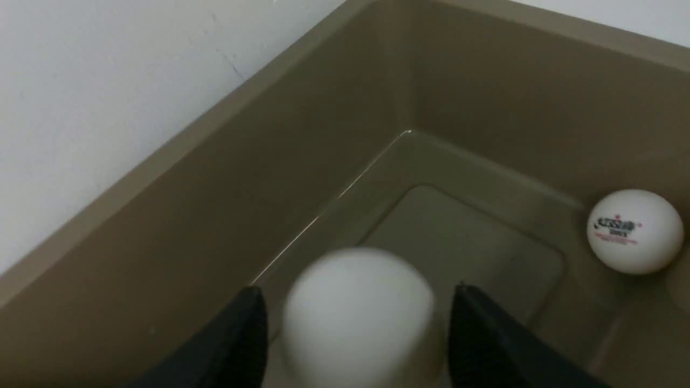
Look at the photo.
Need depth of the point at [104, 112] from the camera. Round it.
About 0.22 m.
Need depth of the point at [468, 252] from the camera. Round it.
About 0.28 m.
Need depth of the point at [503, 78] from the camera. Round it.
About 0.27 m.
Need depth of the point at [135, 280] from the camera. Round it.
About 0.22 m.
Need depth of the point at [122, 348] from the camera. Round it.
About 0.23 m.
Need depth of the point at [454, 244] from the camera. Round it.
About 0.28 m.
